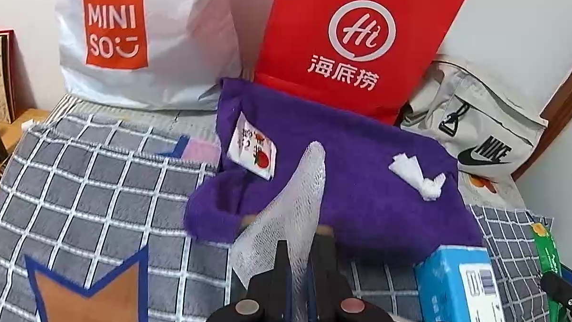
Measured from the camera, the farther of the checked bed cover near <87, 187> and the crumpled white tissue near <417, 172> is the crumpled white tissue.
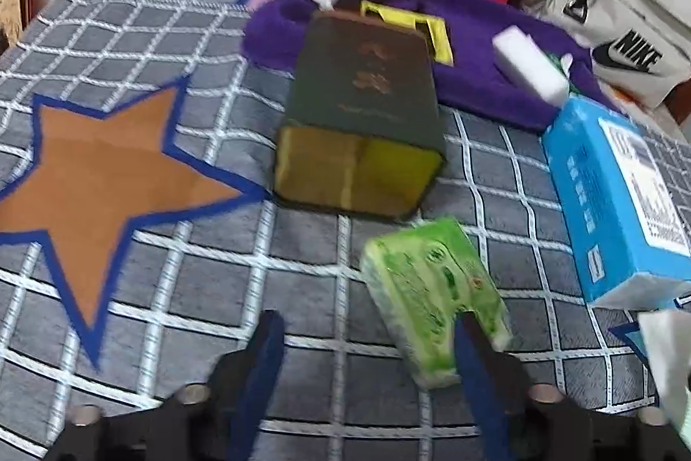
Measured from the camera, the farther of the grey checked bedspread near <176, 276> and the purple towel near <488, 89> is the purple towel.
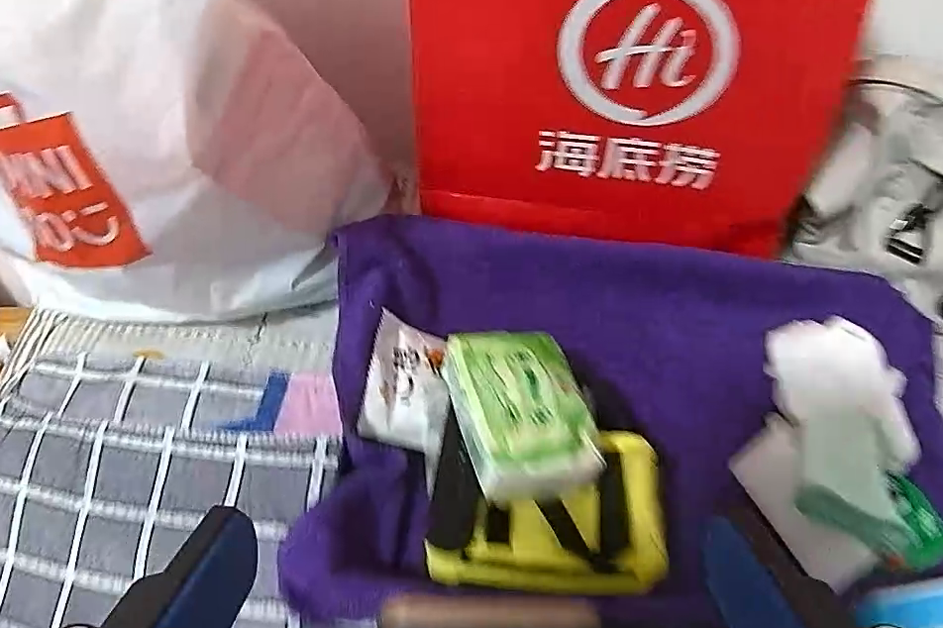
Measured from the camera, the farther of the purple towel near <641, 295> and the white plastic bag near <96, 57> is the purple towel.
